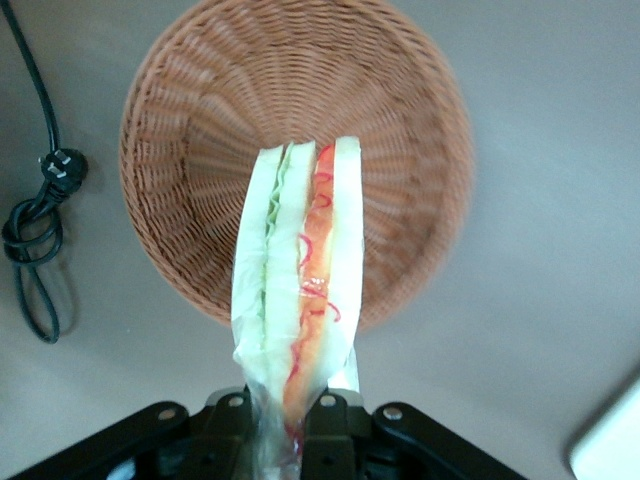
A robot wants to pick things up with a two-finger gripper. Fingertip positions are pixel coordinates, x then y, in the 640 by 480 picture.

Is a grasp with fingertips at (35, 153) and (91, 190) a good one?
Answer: Yes

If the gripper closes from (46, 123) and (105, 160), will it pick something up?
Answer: No

